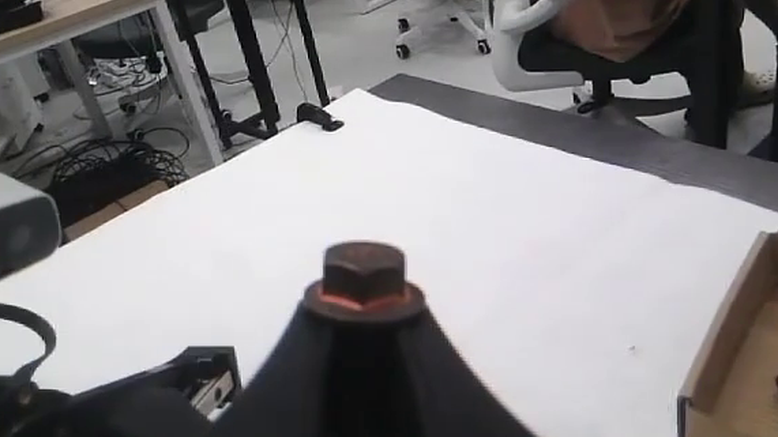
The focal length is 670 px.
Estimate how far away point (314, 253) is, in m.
0.576
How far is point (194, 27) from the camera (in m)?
2.511
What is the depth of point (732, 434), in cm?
32.2
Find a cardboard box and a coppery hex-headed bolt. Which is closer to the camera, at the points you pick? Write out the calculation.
Cardboard box: at (737, 349), depth ~ 39.4 cm
Coppery hex-headed bolt: at (365, 271), depth ~ 10.6 cm
Compare the depths: 10.6 < 39.4
Closer to the camera: coppery hex-headed bolt
